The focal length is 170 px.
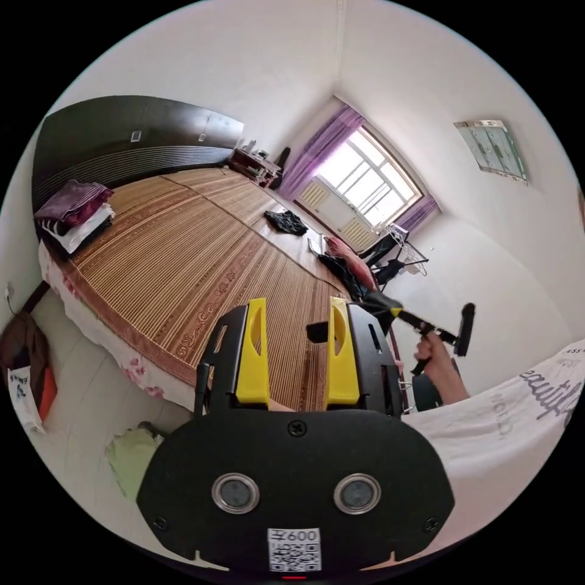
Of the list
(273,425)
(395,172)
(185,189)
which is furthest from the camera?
(395,172)

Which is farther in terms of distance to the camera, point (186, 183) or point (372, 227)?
point (372, 227)

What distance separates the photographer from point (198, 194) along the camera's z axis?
3.859 feet

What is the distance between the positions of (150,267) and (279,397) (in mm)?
843

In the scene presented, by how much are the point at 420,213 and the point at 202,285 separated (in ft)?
20.812

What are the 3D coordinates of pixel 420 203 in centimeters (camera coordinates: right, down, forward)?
(400.1, -301.4, 413.9)

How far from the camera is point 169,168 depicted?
3.573ft

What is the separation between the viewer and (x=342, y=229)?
5.323 m

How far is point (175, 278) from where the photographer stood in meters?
0.701

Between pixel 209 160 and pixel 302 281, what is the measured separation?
7.065ft

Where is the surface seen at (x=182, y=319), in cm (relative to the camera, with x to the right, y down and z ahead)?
(-47.1, 8.8, 62.8)

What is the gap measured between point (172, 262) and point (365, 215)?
5.763m

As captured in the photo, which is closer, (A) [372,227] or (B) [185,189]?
(B) [185,189]

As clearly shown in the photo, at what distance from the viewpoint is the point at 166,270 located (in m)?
0.690

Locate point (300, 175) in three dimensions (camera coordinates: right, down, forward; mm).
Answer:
(138, -3575, 4298)

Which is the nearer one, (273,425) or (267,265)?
(273,425)

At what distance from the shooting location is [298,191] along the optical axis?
15.088ft

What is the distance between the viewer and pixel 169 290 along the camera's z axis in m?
0.651

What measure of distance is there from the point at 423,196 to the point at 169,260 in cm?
652.5

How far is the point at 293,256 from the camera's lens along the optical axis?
4.915ft

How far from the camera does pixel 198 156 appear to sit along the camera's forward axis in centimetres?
146.9

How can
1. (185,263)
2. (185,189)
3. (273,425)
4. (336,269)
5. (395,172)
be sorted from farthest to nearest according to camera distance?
1. (395,172)
2. (336,269)
3. (185,189)
4. (185,263)
5. (273,425)

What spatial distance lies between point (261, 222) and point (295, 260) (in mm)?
505
